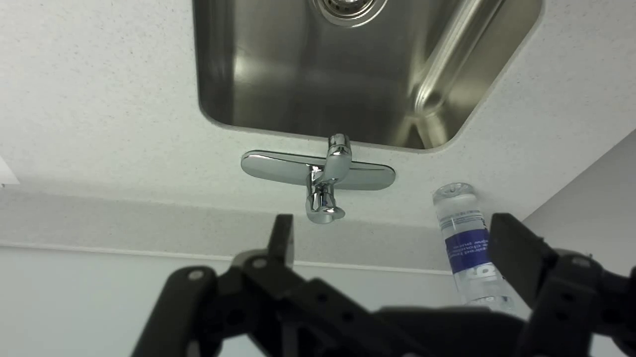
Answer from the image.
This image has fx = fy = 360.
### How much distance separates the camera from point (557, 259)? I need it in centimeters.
11.8

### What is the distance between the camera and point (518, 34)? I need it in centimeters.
44.7

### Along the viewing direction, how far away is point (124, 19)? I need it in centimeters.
39.5

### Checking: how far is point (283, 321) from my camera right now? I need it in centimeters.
9.6

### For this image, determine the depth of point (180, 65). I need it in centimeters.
44.1

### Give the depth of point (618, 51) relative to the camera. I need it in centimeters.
44.1

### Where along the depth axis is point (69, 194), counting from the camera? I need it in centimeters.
64.1

